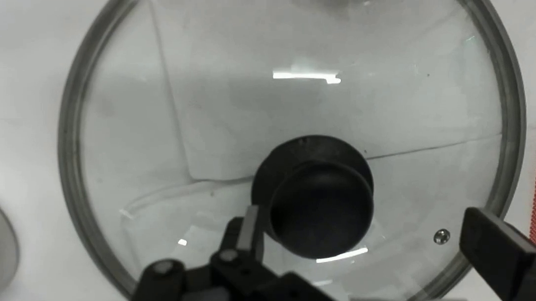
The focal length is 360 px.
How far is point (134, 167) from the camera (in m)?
0.204
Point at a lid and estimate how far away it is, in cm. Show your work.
Location: (207, 80)
Edge pixels: (59, 151), (521, 151)
Apparent size = 521 - 59 = 462 px
Real size ≈ 26.4 cm
Distance from the camera = focal length * real size / apparent size = 360 * 26.4 / 462 = 20.6 cm
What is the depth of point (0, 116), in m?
0.191
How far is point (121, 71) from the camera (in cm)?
18.8
